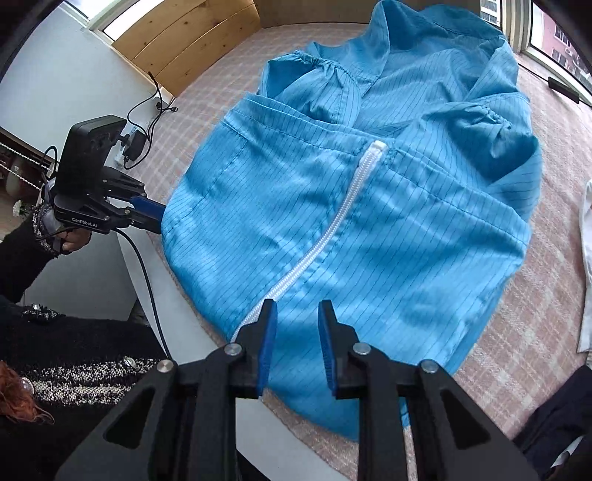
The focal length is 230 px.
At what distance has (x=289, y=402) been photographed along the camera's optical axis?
129 millimetres

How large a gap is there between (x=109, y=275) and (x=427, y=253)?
804mm

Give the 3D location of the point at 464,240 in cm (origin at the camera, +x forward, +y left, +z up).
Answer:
(10.3, -9.5, 0.4)

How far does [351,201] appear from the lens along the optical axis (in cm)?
13.4

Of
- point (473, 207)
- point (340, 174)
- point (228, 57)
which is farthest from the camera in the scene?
point (228, 57)

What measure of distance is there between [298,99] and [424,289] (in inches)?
6.81

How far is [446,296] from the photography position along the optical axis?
0.327ft

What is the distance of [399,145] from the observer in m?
0.12

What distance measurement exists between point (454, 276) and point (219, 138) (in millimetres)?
226

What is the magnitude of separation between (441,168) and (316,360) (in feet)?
0.45

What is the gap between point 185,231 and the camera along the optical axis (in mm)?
192

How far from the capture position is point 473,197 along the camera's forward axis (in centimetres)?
9.9

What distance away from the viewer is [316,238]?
0.464 ft

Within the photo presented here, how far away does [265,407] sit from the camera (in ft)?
0.55

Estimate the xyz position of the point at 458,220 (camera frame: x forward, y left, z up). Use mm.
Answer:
(104, -92, 15)

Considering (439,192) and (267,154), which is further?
(267,154)

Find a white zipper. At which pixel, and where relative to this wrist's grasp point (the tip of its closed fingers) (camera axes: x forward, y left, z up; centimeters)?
[322,242], offset (1.0, -1.6, 4.0)

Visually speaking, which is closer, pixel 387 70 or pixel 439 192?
pixel 439 192

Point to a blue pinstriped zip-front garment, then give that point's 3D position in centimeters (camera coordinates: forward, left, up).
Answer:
(370,207), at (12.8, -4.4, 2.4)

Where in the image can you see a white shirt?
(586, 266)
